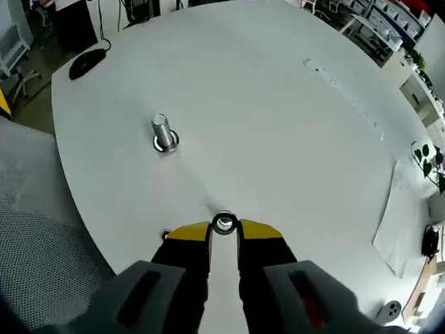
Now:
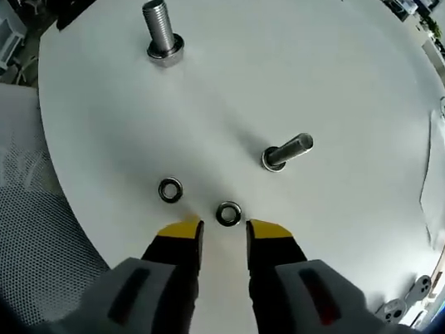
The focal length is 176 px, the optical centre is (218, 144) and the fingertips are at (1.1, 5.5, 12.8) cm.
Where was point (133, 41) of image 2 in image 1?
[139, 119]
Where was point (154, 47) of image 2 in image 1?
[158, 142]
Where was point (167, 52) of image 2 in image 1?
[167, 147]
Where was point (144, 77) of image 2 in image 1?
[149, 159]
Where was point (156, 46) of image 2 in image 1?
[159, 141]
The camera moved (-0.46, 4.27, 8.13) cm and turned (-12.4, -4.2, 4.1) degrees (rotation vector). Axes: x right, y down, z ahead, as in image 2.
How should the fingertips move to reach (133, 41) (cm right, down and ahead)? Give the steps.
Same point in image 1: (139, 119)
Lens distortion: too large to triangulate
Depth ≈ 16.6 cm
Right of the camera ≈ -10.2 cm
Down from the camera ≈ -12.3 cm
From the fingertips = (right, down, depth) - fingertips = (-10.2, -12.3, 16.6) - (1.1, 5.5, 12.8) = (-11.3, -17.8, 3.8) cm
Between the fingers? no
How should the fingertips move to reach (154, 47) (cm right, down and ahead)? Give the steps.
Same point in image 1: (158, 142)
Lens distortion: too large to triangulate
Depth ≈ 13.7 cm
Right of the camera ≈ -5.9 cm
Down from the camera ≈ -9.0 cm
From the fingertips = (right, down, depth) - fingertips = (-5.9, -9.0, 13.7) - (1.1, 5.5, 12.8) = (-7.0, -14.5, 0.9) cm
Between the fingers? no
